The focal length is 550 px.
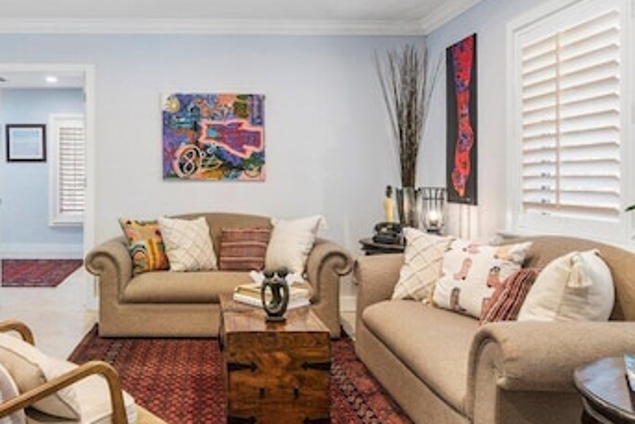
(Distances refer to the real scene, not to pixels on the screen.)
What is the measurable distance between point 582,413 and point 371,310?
146 centimetres

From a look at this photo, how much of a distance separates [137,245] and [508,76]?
286 cm

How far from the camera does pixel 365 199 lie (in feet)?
16.2

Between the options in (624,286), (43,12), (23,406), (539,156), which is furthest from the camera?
(43,12)

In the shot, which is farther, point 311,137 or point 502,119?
point 311,137

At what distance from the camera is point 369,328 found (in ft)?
10.3

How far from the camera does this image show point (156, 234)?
424 centimetres

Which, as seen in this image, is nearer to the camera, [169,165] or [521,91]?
[521,91]

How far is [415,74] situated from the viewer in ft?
15.6

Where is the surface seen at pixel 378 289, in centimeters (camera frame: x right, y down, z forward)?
(35, 46, 330)

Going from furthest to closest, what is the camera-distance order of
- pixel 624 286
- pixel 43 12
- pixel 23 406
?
pixel 43 12, pixel 624 286, pixel 23 406

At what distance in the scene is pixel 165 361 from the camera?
3.40 metres

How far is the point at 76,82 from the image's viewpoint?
7.17 meters

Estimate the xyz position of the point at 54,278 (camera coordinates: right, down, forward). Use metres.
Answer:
(-3.07, 0.78, 6.25)

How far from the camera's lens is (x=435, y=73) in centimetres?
466

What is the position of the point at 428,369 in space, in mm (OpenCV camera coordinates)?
(450, 645, 2305)

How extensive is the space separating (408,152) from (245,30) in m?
1.75

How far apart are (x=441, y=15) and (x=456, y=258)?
2366 mm

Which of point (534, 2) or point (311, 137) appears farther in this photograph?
point (311, 137)

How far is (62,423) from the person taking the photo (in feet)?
5.44

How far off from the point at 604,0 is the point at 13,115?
7504 mm

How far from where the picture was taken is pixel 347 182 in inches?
194

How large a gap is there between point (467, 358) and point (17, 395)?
160 cm
